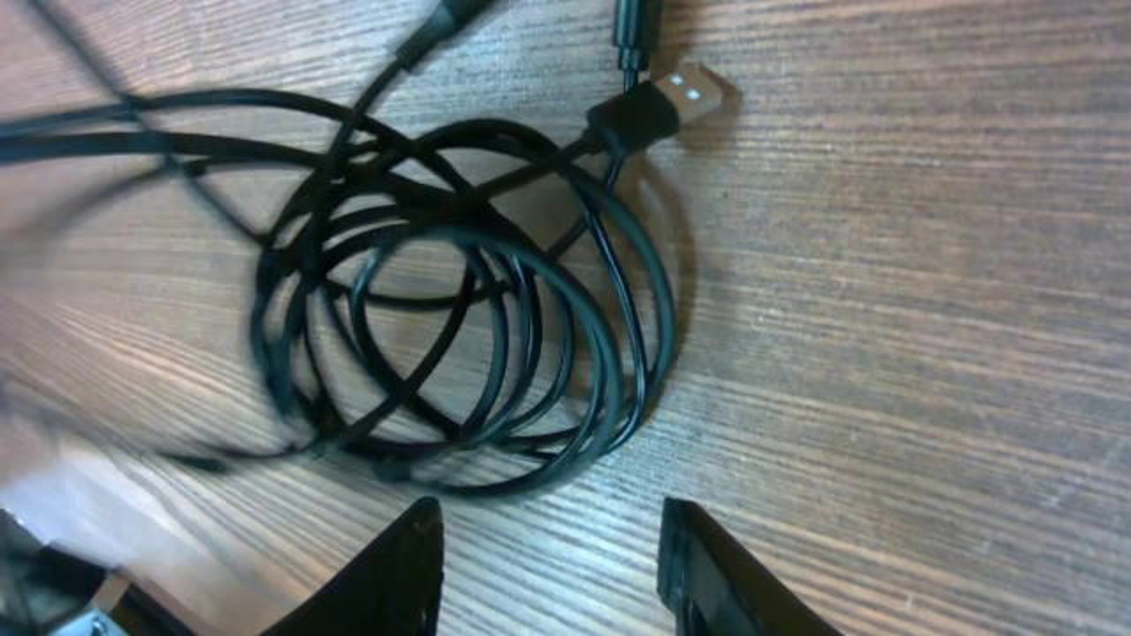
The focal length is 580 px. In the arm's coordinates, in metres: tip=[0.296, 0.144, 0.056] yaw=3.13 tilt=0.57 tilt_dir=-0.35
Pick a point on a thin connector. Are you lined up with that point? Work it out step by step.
Thin connector: pixel (645, 113)
Where the gripper would land: (697, 392)
Offset right in the image ≈ -0.012 m
Offset up in the image ≈ 0.070 m
Image right, in the arm's axes = (cos(yaw), sin(yaw)) = (cos(3.13), sin(3.13)) = (-1.000, 0.012)
Image up, in the arm's axes = (-sin(yaw), cos(yaw)) = (-0.012, -1.000)
Move = offset right × image right + offset up × image up = -0.012 × (-1.000, 0.012) + 0.070 × (-0.012, -1.000) = (0.011, -0.070) m
Target = tip + move = (0.296, 0.144) + (0.011, -0.070) = (0.307, 0.074) m
Distance to move = √(0.011² + (-0.070)²) = 0.071 m
Lined up (within 0.02 m)? 0.071 ≥ 0.02, so no
